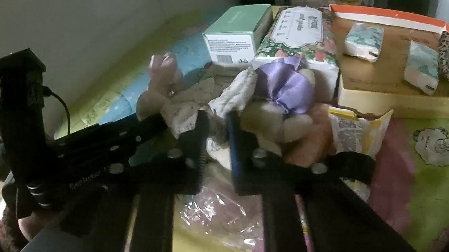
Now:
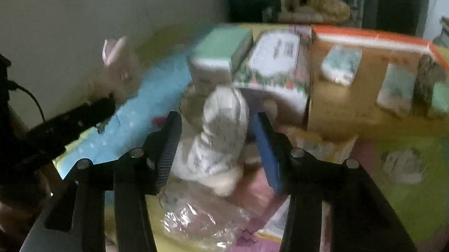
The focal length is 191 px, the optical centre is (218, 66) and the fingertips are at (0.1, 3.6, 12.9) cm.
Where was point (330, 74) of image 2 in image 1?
[355, 50]
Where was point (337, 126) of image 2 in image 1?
[369, 103]
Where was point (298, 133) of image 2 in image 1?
[330, 109]
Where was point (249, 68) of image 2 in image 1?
[274, 41]
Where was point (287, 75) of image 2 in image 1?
[316, 46]
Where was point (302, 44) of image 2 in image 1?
[325, 18]
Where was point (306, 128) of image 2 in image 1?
[338, 104]
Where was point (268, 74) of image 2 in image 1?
[295, 46]
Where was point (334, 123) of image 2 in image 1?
[365, 100]
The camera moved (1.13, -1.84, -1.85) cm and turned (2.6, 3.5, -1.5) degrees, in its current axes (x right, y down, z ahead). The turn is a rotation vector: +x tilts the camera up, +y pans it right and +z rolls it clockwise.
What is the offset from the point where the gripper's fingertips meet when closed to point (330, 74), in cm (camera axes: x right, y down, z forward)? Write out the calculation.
Match in image 1: (355, 50)
Lens distortion: too large to triangulate
Depth by eye ≈ 23.1 cm
Right of the camera ≈ 15.4 cm
Down from the camera ≈ 1.1 cm
Offset = (right, down, depth) − fingertips = (15.4, 1.1, 23.1) − (0.1, 3.6, 12.9) = (15.3, -2.5, 10.2) cm
Between the fingers? no
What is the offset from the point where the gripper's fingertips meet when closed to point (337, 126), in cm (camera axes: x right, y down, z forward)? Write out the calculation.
Match in image 1: (369, 103)
Lens distortion: too large to triangulate
Depth by eye ≈ 15.7 cm
Right of the camera ≈ 11.9 cm
Down from the camera ≈ 6.0 cm
Offset = (right, down, depth) − fingertips = (11.9, 6.0, 15.7) − (0.1, 3.6, 12.9) = (11.8, 2.4, 2.8) cm
Between the fingers? no
